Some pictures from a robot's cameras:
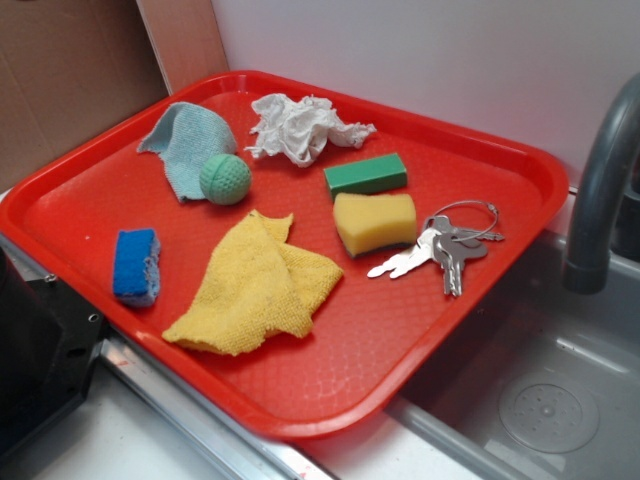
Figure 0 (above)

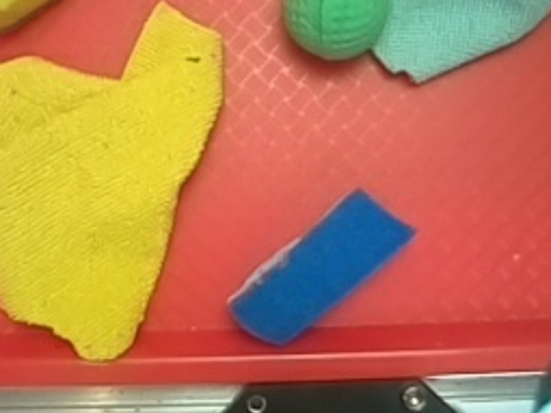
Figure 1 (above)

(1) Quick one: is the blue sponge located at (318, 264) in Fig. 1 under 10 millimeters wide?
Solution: No.
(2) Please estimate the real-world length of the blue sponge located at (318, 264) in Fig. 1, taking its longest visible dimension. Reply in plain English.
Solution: 70 millimeters or so.
